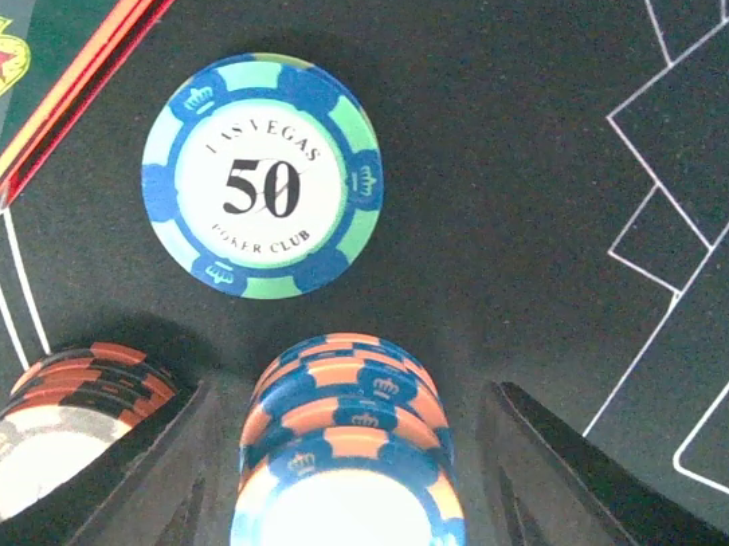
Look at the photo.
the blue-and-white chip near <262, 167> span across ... 1.6 inches
